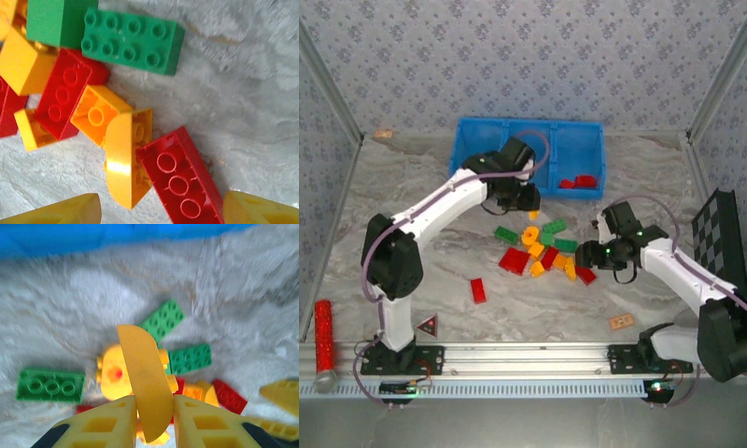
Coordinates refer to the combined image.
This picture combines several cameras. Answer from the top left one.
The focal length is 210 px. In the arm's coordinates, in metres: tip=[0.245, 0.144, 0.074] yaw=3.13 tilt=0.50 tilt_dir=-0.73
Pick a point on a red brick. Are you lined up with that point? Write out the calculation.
Red brick: at (180, 181)
Going straight down, the gripper lands at: (187, 171)
Error right in the image ≈ -0.006 m
Error up in the image ≈ -0.009 m
Image right, in the arm's axes = (cos(yaw), sin(yaw)) = (cos(3.13), sin(3.13)) = (-1.000, 0.012)
Image up, in the arm's axes = (-sin(yaw), cos(yaw)) = (-0.012, -1.000)
Move = error right × image right + error up × image up = -0.006 × (-1.000, 0.012) + (-0.009) × (-0.012, -1.000) = (0.006, 0.009) m
Target = tip + move = (0.245, 0.144) + (0.006, 0.009) = (0.251, 0.153) m
Distance to move = √(0.006² + 0.009²) = 0.011 m
Lined up (within 0.02 m)? 0.011 < 0.02, so yes
